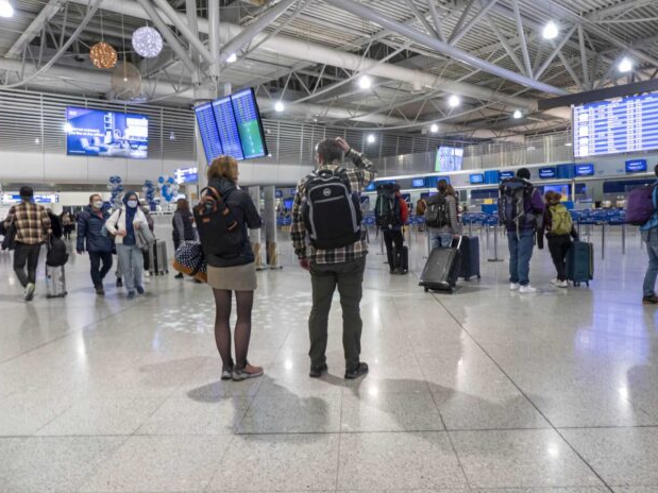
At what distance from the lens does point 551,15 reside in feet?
45.6

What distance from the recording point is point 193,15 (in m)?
9.44

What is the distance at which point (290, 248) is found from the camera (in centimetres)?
1673

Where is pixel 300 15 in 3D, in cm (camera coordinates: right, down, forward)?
(-79, -638, 1418)

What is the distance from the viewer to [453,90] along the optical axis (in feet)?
69.6

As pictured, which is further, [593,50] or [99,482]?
[593,50]

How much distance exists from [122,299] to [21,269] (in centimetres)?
167

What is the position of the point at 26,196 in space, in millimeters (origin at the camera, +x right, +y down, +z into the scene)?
(-4305, -718, 7394)

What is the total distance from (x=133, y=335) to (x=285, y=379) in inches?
90.4

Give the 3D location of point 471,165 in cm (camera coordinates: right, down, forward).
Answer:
(751, -428, 2686)

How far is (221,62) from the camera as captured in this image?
9617mm

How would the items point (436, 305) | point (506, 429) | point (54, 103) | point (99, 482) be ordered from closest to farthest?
point (99, 482) < point (506, 429) < point (436, 305) < point (54, 103)

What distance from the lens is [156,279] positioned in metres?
9.80

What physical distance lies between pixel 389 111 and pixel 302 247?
25.6m

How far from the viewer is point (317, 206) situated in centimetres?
334

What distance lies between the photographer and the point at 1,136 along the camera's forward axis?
68.7ft

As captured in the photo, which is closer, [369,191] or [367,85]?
[367,85]

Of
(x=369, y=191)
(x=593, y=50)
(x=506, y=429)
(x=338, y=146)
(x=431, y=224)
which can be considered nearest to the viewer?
(x=506, y=429)

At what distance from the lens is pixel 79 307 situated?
6.93m

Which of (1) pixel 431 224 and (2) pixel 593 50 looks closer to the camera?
(1) pixel 431 224

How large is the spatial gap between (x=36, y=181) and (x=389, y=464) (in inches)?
962

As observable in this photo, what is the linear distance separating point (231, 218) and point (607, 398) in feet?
8.60

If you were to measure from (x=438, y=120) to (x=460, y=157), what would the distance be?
2748mm
